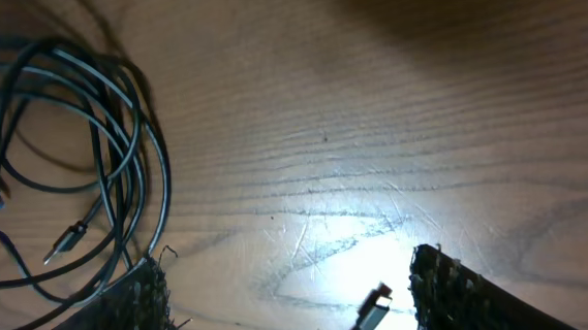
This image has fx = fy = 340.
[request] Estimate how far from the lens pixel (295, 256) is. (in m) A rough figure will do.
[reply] I'd estimate 0.21 m.
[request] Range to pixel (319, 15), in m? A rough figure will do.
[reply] The camera is 0.17 m from pixel (319, 15).
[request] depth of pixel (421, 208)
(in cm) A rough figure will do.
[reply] Approximately 18 cm.
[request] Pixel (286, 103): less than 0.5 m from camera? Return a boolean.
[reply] True
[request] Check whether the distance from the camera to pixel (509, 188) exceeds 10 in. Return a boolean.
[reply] False
